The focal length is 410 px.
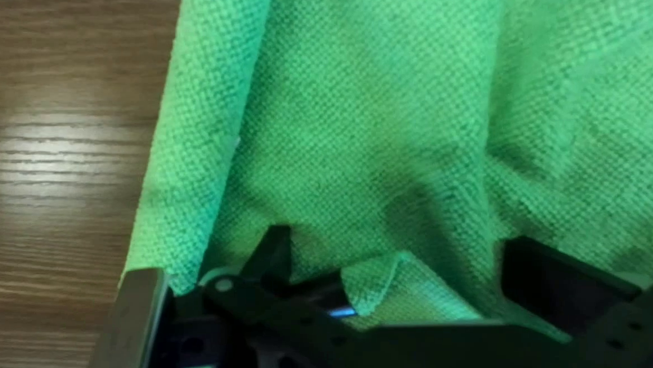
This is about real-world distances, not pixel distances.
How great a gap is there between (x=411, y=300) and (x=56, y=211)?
0.459 feet

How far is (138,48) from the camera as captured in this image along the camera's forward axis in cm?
13.7

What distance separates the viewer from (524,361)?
0.272ft

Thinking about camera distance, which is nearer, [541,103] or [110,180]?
[541,103]

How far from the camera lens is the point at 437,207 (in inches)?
5.30

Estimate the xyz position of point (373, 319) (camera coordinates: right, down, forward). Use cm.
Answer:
(1.7, 4.9, 14.7)

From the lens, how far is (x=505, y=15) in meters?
0.13

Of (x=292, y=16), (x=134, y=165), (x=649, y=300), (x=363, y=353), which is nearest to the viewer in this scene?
(x=363, y=353)

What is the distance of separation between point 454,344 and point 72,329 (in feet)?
0.55

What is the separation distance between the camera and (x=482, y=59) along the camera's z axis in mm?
126

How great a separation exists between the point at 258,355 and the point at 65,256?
11.3cm

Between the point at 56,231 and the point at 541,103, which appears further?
the point at 56,231

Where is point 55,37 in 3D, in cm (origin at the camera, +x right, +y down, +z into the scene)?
(-9.2, -4.9, 14.0)

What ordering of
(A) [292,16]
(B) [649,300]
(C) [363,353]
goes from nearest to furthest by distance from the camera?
(C) [363,353], (B) [649,300], (A) [292,16]

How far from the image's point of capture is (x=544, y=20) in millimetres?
122

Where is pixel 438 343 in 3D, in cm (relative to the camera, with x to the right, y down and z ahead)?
(2.4, 3.5, 8.9)

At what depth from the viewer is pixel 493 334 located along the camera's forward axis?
92 mm

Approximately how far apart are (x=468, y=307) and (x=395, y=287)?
0.03 meters

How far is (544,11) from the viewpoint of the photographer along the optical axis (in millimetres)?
122

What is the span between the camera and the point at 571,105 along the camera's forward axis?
0.12 m

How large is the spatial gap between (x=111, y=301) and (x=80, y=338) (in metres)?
0.03

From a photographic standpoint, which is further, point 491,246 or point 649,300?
point 491,246

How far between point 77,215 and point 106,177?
0.02 meters
